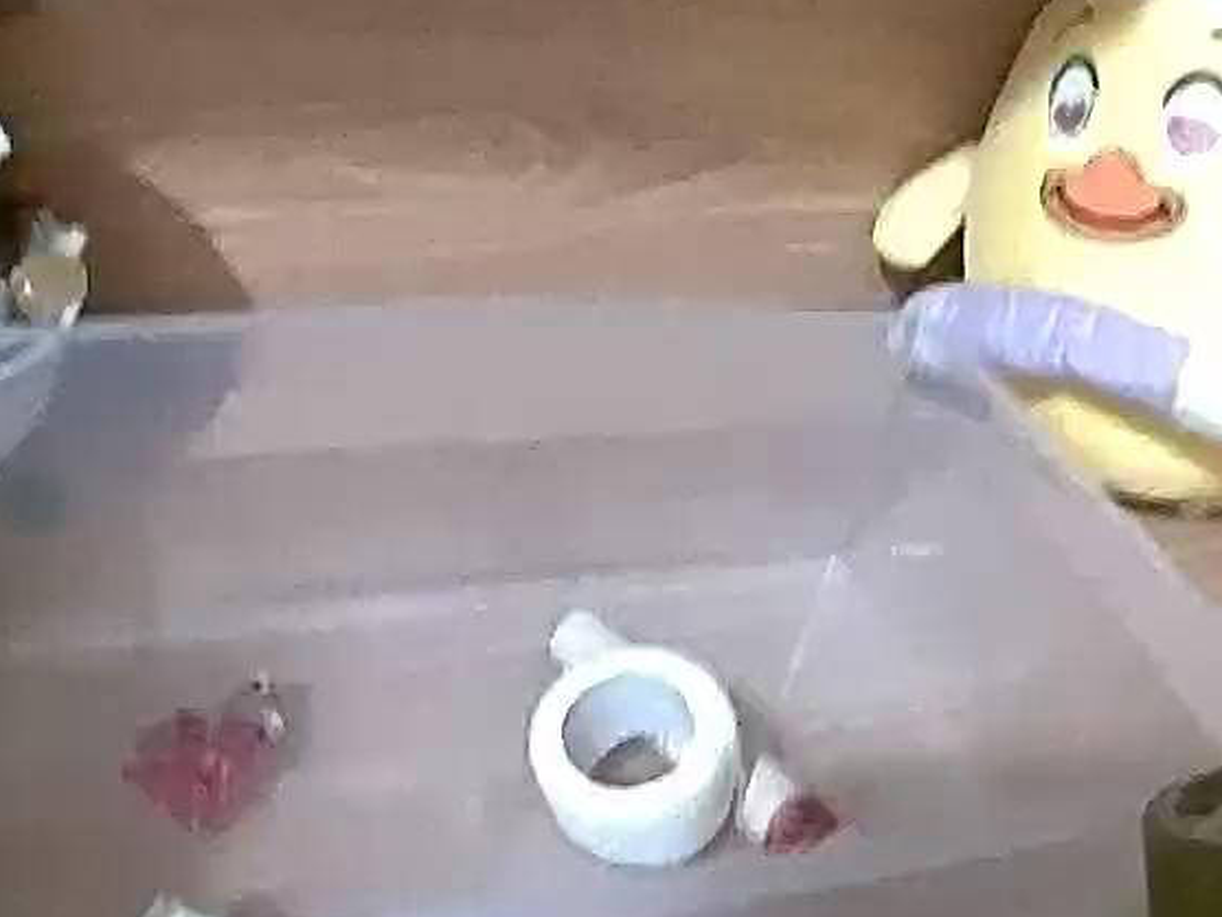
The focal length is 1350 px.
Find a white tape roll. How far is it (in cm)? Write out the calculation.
Position in the image: (657, 698)
Opposite edges: (529, 756), (740, 756)
Size in pixels = 740 − 529 = 211 px
True size ≈ 4.0 cm
Depth = focal length × true size / size in pixels = 1350 × 4.0 / 211 = 25.6 cm
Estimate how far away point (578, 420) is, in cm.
31.5
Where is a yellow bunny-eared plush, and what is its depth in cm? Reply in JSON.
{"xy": [1194, 154], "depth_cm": 34.7}
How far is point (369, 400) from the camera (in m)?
0.290
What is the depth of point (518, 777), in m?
0.291
